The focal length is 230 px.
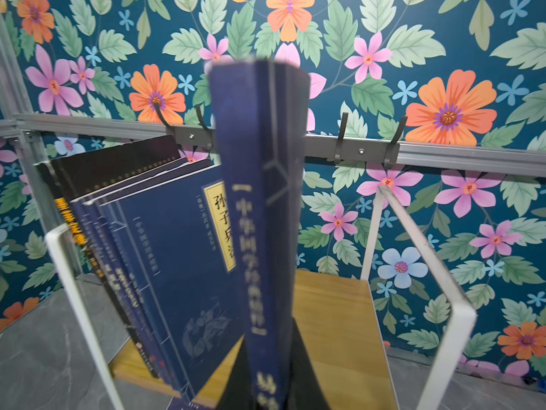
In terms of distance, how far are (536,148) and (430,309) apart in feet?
1.04

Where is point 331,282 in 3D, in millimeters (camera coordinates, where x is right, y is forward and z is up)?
(91, 365, -113)

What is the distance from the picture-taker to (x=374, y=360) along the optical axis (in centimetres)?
26.0

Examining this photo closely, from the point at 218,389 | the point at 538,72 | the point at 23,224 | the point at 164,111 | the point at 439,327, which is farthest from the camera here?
the point at 23,224

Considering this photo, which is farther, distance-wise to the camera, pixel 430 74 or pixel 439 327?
pixel 439 327

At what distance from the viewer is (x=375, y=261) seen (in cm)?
47.1

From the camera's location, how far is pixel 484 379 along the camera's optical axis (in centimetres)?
45.5

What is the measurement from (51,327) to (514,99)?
0.94 m

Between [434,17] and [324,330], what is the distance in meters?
0.42

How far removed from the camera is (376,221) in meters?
0.34

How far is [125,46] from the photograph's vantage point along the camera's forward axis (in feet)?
1.36

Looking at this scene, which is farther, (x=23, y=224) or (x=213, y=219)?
(x=23, y=224)

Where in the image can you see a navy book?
(257,213)

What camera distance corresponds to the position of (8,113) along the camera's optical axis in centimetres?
49.3

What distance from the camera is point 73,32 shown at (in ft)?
1.39

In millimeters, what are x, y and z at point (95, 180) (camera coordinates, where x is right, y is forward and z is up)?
(-146, 187, 19)

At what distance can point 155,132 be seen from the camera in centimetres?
43.8

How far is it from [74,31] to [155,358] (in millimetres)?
557
